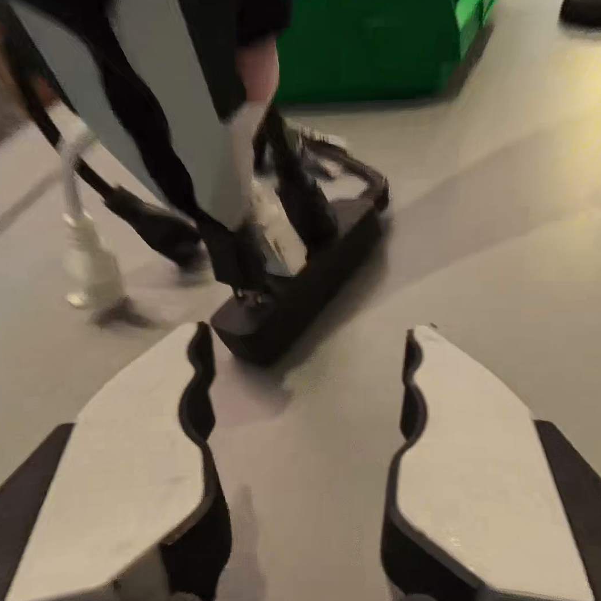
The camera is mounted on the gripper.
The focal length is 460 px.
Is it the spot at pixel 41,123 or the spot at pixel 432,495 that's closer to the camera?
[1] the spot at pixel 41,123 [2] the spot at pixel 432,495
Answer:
[2]
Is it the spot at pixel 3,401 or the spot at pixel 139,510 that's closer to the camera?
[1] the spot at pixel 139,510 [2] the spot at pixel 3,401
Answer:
[1]
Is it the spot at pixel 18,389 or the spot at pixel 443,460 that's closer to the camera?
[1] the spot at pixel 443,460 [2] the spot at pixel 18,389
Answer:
[1]
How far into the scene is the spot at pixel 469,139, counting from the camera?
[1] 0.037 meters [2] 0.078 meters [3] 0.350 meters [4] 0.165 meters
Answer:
[3]
